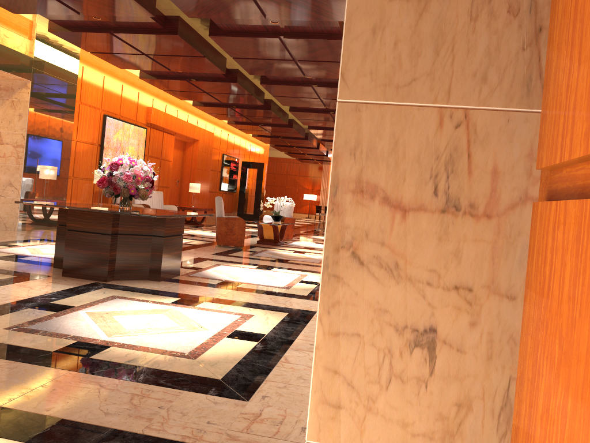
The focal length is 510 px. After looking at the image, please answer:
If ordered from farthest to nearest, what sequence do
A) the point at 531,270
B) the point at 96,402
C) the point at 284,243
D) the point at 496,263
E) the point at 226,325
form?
the point at 284,243, the point at 226,325, the point at 96,402, the point at 496,263, the point at 531,270

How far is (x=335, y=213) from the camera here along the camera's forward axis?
889 mm

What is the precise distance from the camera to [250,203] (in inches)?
957

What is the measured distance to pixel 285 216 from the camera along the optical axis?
13.0 m

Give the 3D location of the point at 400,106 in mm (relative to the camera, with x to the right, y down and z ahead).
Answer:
(180, -161, 870)

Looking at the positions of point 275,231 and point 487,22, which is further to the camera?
point 275,231

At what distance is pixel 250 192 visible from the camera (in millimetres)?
24141

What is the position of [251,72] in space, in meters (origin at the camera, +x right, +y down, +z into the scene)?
(-0.80, -2.35, 9.34)

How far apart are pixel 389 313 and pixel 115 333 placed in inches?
120

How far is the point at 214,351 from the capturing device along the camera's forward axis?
3.29m

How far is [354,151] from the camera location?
884 mm

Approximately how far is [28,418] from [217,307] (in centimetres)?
245

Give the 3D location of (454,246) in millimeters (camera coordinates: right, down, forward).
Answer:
(265, 76, 849)

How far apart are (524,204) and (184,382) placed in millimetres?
2315

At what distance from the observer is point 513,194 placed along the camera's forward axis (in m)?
0.83

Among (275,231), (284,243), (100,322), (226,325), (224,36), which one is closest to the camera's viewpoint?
(100,322)

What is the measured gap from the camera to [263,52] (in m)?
7.98

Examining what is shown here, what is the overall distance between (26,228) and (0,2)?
428 centimetres

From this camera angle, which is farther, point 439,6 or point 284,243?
point 284,243

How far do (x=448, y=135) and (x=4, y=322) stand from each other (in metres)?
3.61

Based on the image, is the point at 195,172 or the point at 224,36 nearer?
the point at 224,36

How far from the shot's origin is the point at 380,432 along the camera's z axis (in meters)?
0.87

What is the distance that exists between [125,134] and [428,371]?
12683mm
